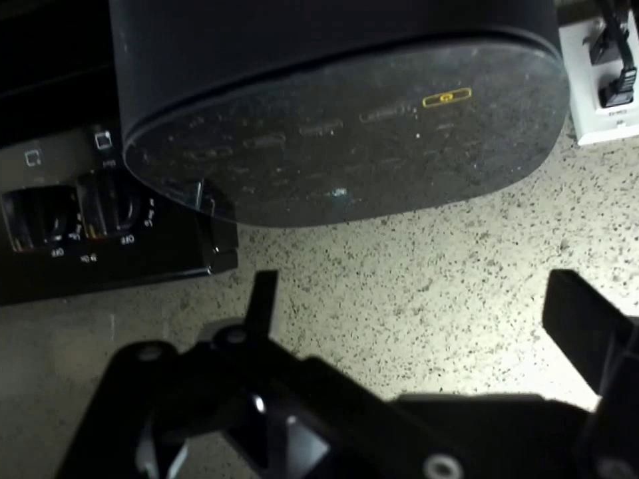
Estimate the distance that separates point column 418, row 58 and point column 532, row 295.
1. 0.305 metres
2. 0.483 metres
1
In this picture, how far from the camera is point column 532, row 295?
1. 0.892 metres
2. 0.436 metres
2
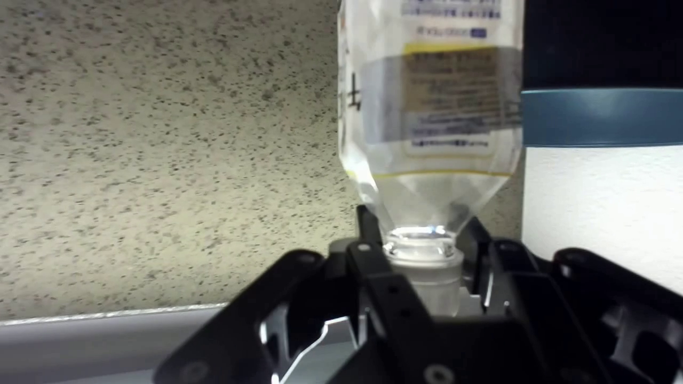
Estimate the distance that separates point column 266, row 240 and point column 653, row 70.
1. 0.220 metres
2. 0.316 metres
2
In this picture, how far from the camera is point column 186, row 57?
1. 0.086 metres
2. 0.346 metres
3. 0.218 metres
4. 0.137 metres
2
